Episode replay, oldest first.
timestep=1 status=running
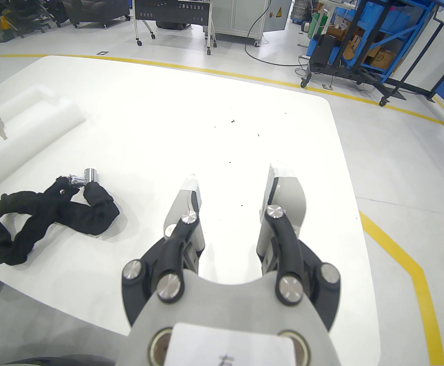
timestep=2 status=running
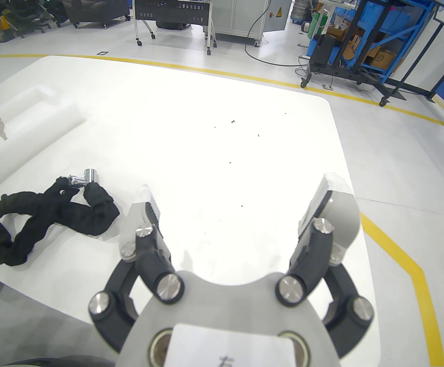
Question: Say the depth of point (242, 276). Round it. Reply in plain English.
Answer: Looks like 22 centimetres.

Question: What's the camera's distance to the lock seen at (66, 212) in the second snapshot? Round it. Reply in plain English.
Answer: I'd estimate 22 centimetres.

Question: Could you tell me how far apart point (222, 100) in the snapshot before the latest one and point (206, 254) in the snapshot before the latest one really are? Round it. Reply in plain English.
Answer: Around 37 centimetres.

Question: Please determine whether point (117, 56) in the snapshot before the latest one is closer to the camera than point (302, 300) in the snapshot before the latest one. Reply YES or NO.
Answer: NO

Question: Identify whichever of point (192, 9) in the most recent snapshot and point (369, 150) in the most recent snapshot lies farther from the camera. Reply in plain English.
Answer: point (192, 9) in the most recent snapshot

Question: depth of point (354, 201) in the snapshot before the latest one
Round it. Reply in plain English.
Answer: Point (354, 201) in the snapshot before the latest one sits about 30 centimetres away.

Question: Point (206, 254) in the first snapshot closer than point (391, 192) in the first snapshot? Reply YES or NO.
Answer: YES

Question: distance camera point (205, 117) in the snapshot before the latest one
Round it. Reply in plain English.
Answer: Point (205, 117) in the snapshot before the latest one sits about 39 centimetres away.

